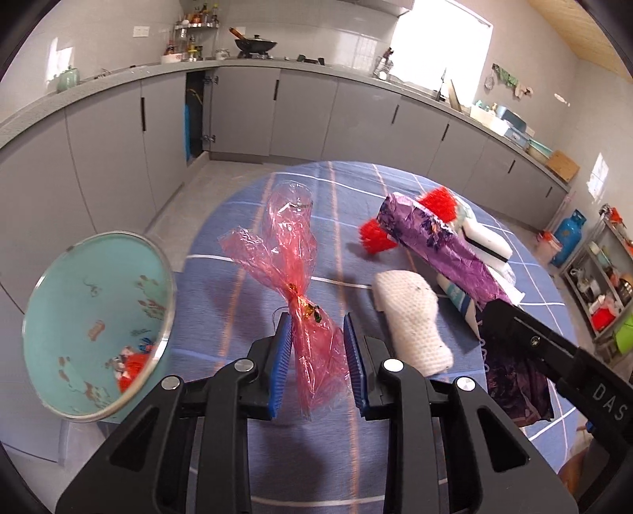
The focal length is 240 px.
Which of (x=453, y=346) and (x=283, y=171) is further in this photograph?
(x=283, y=171)

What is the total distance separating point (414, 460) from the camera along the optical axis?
0.04m

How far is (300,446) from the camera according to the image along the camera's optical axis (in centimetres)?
11.5

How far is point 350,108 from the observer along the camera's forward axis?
1381 millimetres

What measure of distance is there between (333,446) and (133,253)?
0.29m

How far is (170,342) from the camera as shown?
0.15m

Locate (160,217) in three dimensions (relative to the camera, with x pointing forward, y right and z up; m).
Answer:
(1.063, -0.808, 0.222)

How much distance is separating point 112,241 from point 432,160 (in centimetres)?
196.7

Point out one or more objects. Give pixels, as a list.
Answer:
- green bowl (52,316)

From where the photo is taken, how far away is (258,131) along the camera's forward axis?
4.863 ft

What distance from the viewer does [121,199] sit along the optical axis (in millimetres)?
677

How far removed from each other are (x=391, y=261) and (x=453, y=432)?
0.22m

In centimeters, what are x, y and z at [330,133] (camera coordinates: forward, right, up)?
(151.8, 8.9, 87.7)

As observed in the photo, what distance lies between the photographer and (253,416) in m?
0.07

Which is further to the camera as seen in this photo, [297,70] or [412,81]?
[412,81]

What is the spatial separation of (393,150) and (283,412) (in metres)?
1.81

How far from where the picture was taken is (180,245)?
3.240 ft

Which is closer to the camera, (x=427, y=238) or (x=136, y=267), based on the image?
(x=427, y=238)
